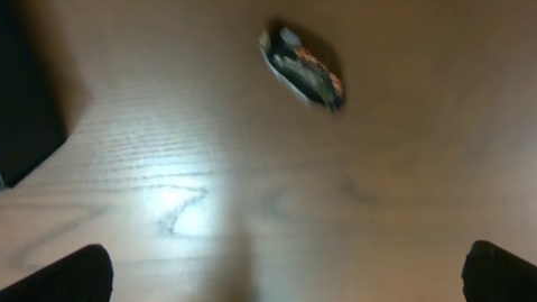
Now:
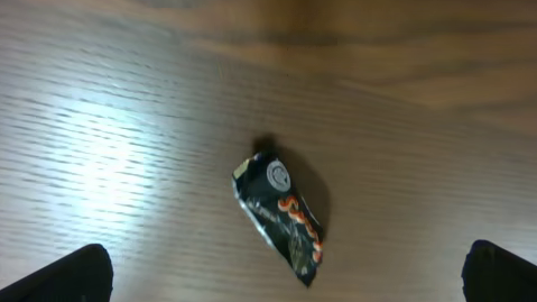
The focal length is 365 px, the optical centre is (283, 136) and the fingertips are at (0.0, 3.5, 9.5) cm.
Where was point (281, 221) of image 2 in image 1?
[302, 66]
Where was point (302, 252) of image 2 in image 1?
[324, 85]
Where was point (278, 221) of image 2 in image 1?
[300, 67]
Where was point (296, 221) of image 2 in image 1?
[312, 62]
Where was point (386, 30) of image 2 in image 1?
out of view
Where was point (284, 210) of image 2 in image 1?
[300, 55]
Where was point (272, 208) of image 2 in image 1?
[292, 55]
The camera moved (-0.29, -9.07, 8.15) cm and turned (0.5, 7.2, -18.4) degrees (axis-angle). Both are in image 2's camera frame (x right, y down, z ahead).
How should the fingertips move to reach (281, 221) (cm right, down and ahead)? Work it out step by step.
In image 1: (302, 66)
Lens distortion: small
Corrected for the turn = (302, 66) rotated by (-0.5, -7.2, 18.4) degrees = (277, 72)
Shift in y = 72 - 221 = -149 px
Pixels from centre = 72 - 136 = -64 px
Depth = (focal length × move down - pixels from centre × move ahead) / shift = (365 × (-9.07) - (-64) × 8.15) / (-149) = (-3310.55 - (-521.6)) / (-149) = -2788.95 / (-149) = 18.7 cm
Right of the camera = (x - centre x) × depth / focal length = (281 - 283) × 18.7 / 365 = -0.1 cm
Down from the camera = (y - centre y) × depth / focal length = (221 - 136) × 18.7 / 365 = 4.4 cm
From the fingertips = (right, down, depth) - fingertips = (-0.1, 4.4, 18.7) - (0.0, 3.5, 9.5) = (-0.1, 0.9, 9.2) cm
Between the fingers? no
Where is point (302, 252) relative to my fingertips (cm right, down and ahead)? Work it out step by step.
In image 1: (324, 85)
Lens distortion: small
Corrected for the turn = (324, 85) rotated by (-0.5, -7.2, 18.4) degrees = (292, 97)
Shift in y = 97 - 252 = -155 px
Pixels from centre = 97 - 136 = -39 px
Depth = (focal length × move down - pixels from centre × move ahead) / shift = (365 × (-9.07) - (-39) × 8.15) / (-155) = (-3310.55 - (-317.85)) / (-155) = -2992.7 / (-155) = 19.3 cm
Right of the camera = (x - centre x) × depth / focal length = (302 - 283) × 19.3 / 365 = 1.0 cm
Down from the camera = (y - centre y) × depth / focal length = (252 - 136) × 19.3 / 365 = 6.1 cm
From the fingertips = (right, down, depth) - fingertips = (1.0, 6.1, 19.3) - (0.0, 3.5, 9.5) = (1.0, 2.6, 9.8) cm
Between the fingers? no
